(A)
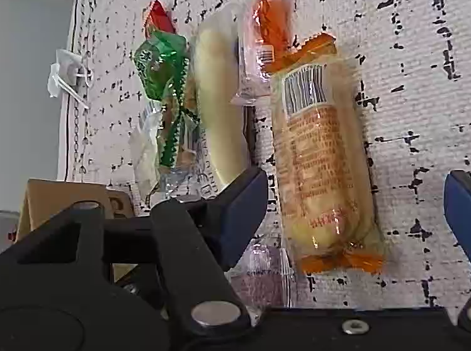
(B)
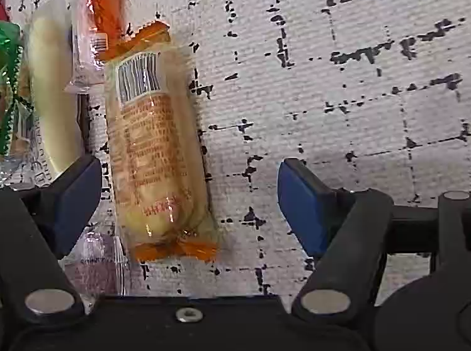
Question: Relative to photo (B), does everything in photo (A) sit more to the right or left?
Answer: right

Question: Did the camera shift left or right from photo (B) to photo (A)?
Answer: left

